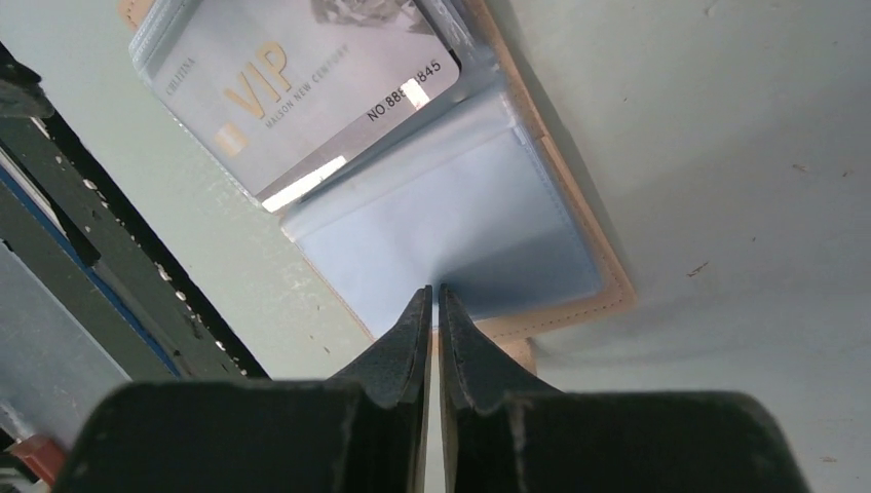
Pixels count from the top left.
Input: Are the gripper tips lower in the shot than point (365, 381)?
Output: No.
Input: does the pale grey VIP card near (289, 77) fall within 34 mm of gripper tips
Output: No.
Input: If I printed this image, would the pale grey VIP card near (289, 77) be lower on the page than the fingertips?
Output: No.
